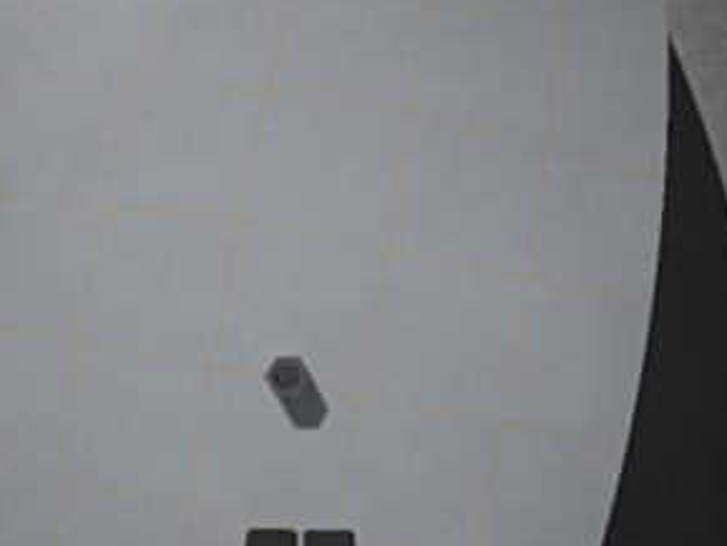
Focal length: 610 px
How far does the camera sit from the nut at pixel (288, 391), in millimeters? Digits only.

192

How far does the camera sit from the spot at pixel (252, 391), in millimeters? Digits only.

198

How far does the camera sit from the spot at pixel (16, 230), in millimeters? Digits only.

202

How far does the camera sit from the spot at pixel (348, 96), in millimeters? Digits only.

213

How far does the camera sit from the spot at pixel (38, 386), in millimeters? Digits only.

195

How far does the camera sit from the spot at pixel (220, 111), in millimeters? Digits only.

210

